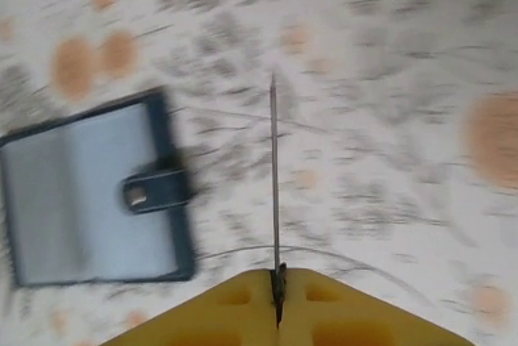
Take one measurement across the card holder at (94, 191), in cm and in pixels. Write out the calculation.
True size ≈ 10.4 cm
Opposite edges: (86, 112), (108, 281)
Size in pixels = √((108 − 86)² + (281 − 112)²) = 170 px
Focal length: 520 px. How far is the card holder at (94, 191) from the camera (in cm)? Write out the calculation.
Distance = focal length × true size ÷ size in pixels = 520 × 10.4 ÷ 170 = 31.8 cm
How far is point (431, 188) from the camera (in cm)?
21.6
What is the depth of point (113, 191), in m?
0.30
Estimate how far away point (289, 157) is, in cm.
25.0
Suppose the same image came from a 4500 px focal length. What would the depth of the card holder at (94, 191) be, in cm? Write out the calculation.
Distance = focal length × true size ÷ size in pixels = 4500 × 10.4 ÷ 170 = 275.3 cm
